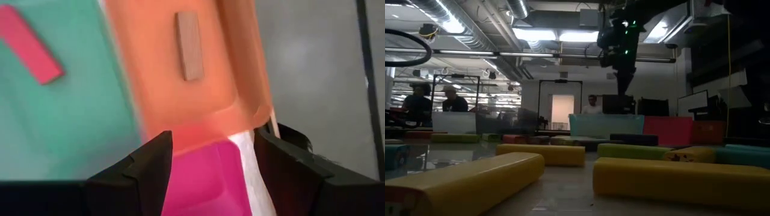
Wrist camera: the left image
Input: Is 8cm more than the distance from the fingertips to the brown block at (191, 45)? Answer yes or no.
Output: no
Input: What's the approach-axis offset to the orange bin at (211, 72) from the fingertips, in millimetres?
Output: 156mm
